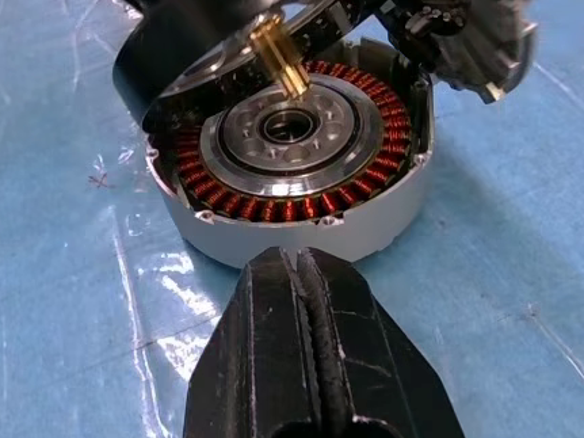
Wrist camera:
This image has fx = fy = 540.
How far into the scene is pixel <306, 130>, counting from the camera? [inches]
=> Looks like 6.6 inches.
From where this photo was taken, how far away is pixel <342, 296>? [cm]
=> Close to 7.8 centimetres.
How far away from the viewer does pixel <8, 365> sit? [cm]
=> Somewhere near 15.5 centimetres.
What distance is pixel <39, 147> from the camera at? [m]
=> Estimated at 0.217 metres.
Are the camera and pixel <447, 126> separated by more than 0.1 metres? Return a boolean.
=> true
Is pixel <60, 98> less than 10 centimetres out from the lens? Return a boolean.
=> false
